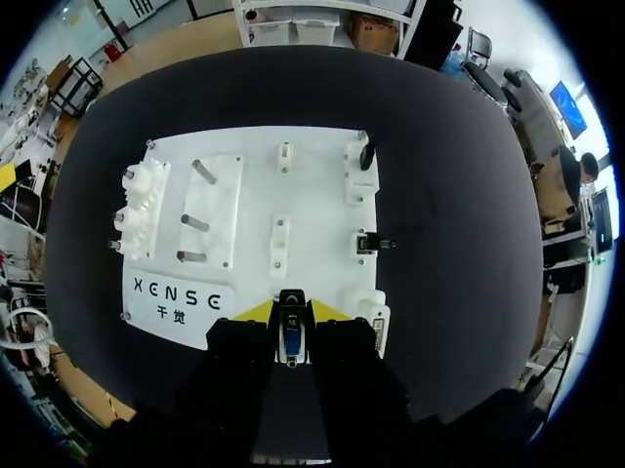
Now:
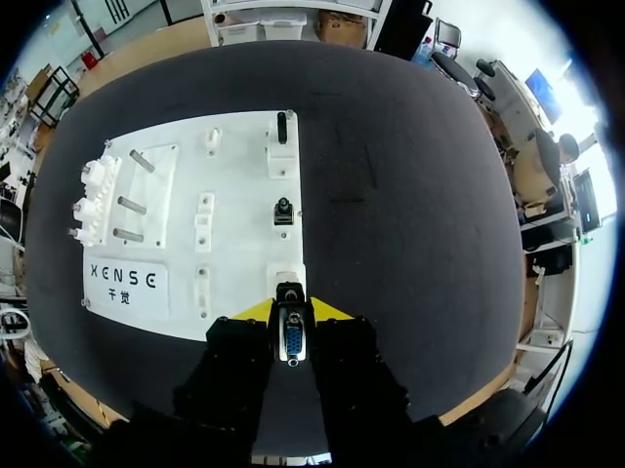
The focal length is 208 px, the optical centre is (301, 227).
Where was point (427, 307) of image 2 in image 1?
[465, 325]
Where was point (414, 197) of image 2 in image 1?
[465, 226]
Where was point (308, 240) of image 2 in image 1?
[381, 266]
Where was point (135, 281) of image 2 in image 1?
[193, 301]
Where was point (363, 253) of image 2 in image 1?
[423, 278]
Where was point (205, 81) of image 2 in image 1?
[262, 86]
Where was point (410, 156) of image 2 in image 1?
[463, 185]
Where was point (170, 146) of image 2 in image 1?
[234, 157]
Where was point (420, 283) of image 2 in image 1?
[463, 304]
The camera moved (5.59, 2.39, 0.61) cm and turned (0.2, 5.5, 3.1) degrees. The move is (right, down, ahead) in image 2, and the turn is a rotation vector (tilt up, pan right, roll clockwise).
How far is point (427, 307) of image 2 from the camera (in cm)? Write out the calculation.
Match in image 1: (465, 325)
Lens distortion: too large to triangulate
Depth ≈ 19.6 cm
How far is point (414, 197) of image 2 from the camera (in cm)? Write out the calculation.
Match in image 1: (465, 226)
Lens distortion: too large to triangulate
Depth ≈ 22.1 cm
